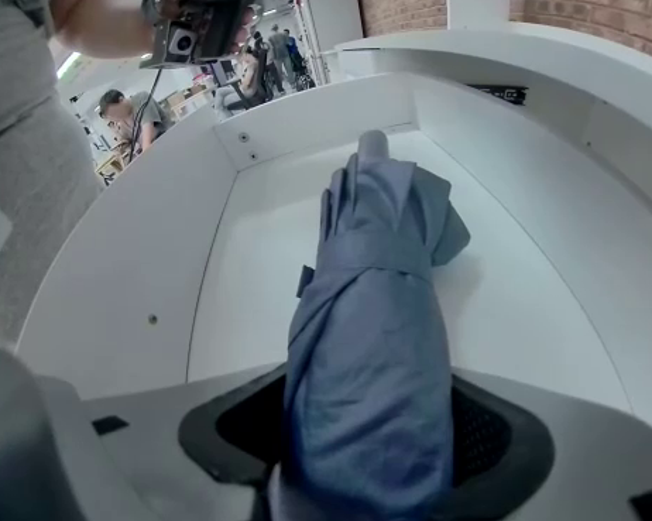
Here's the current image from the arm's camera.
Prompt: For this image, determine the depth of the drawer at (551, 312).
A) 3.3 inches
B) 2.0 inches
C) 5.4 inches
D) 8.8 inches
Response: A

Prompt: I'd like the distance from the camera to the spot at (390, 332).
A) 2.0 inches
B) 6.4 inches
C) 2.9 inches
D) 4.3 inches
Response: C

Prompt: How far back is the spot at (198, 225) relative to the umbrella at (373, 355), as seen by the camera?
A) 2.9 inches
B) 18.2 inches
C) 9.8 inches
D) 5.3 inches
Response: D

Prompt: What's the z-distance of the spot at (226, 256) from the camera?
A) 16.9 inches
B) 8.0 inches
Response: B

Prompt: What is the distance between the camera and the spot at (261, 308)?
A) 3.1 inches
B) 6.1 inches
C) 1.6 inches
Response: B

